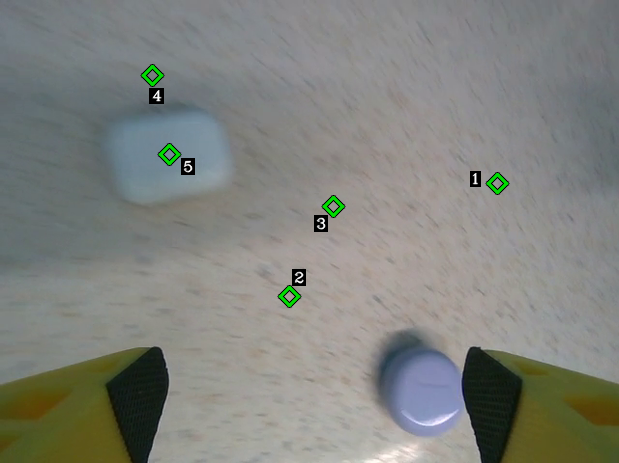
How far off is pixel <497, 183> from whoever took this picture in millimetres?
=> 282
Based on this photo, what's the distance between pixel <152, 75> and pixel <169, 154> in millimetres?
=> 58
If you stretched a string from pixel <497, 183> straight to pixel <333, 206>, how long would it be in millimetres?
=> 137
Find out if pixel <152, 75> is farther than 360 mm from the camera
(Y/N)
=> N
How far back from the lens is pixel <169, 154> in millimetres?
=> 189
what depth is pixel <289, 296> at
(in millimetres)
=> 217
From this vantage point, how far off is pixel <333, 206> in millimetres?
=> 235
